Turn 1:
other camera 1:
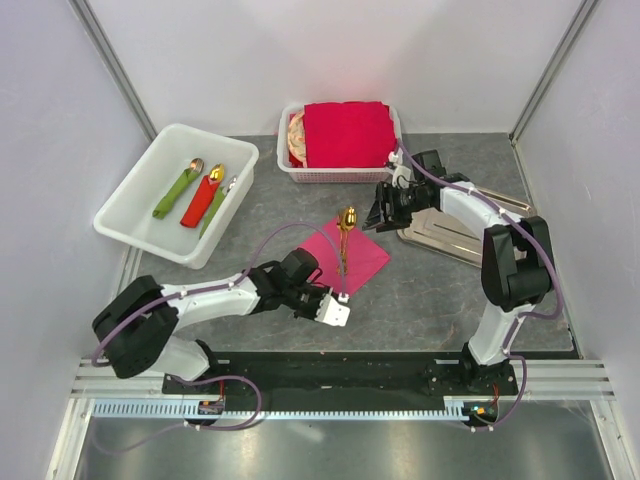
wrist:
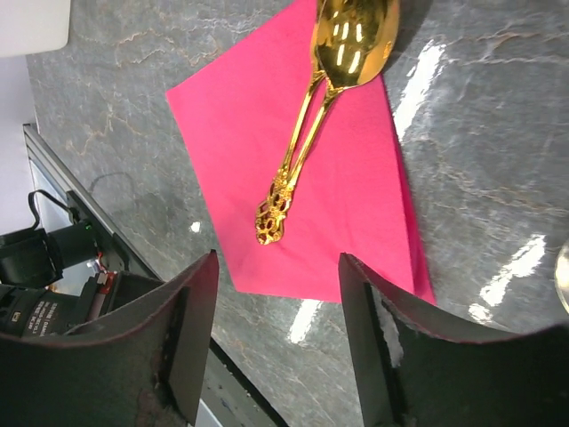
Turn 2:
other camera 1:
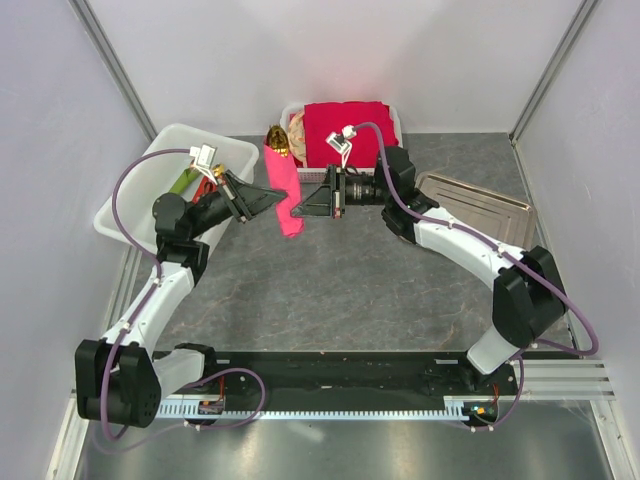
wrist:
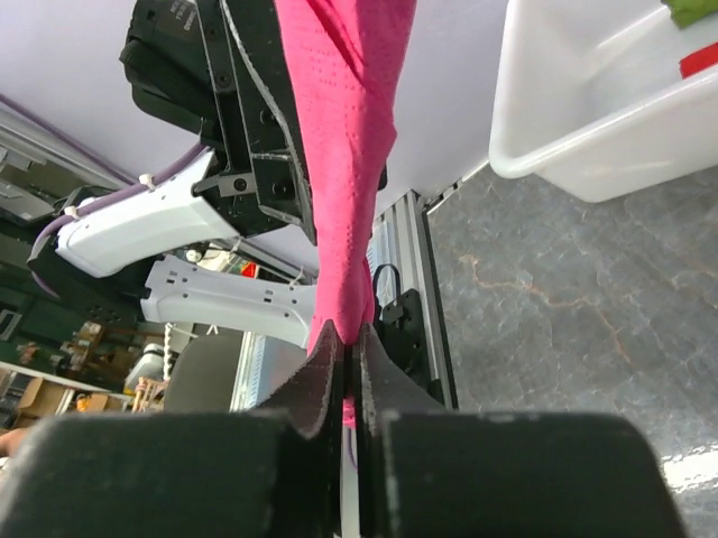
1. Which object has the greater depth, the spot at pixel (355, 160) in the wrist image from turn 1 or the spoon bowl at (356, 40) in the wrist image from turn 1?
The spot at pixel (355, 160) in the wrist image from turn 1.
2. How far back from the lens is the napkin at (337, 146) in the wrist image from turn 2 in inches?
3.5 inches.
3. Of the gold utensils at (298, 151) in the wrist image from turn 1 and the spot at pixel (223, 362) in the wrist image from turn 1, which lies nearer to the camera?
The gold utensils at (298, 151) in the wrist image from turn 1.
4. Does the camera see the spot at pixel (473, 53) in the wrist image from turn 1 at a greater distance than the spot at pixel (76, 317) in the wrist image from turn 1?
No.
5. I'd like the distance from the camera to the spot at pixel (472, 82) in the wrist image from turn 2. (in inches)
24.6 inches.
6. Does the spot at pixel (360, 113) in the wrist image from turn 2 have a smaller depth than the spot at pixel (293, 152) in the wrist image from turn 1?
Yes.
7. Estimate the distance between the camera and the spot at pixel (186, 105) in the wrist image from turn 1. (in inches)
12.3 inches.
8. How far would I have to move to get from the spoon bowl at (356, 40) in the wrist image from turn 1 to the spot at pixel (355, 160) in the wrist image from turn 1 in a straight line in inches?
2.7 inches.
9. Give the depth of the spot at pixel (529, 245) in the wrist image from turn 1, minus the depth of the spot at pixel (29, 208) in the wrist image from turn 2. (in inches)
-19.1 inches.
